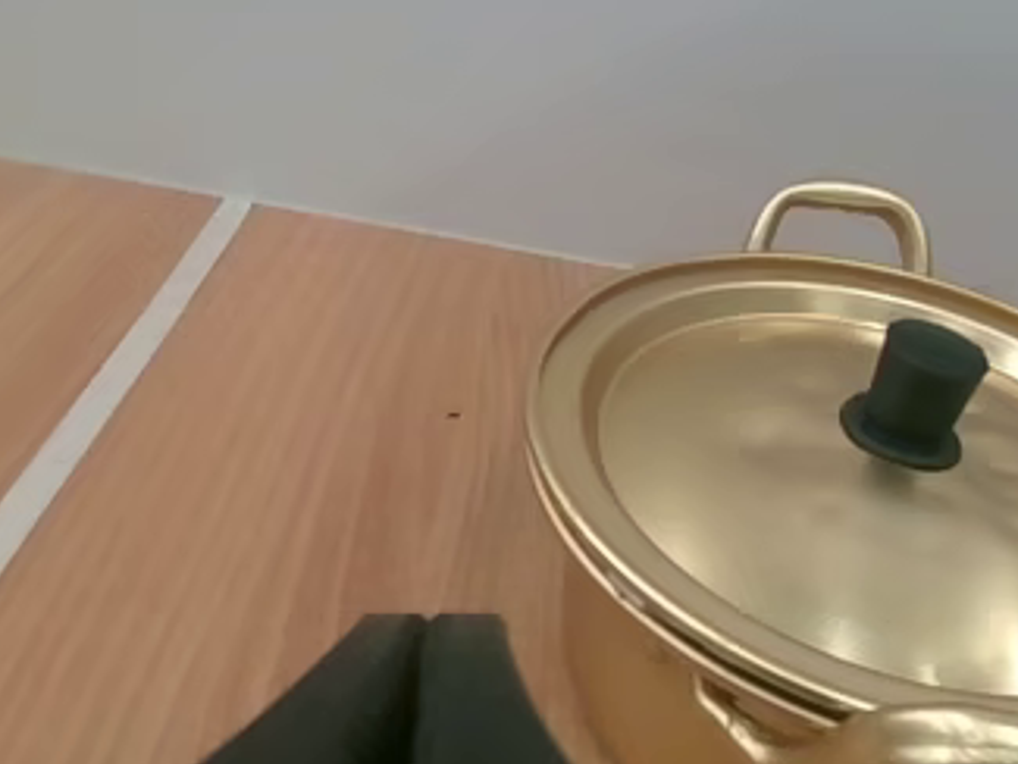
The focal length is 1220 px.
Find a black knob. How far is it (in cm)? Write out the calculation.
Pixel: (931, 364)
Edge pixels: (892, 458), (937, 324)
Apparent span = √((937 − 892)² + (458 − 324)²) = 141 px
Real span ≈ 3.1 cm
Distance from the camera = focal length × real span / apparent span = 1220 × 3.1 / 141 = 26.8 cm
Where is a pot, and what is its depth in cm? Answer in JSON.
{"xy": [925, 580], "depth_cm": 23.6}
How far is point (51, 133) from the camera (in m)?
0.480
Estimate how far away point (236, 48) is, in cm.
45.1
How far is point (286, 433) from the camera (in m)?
0.364
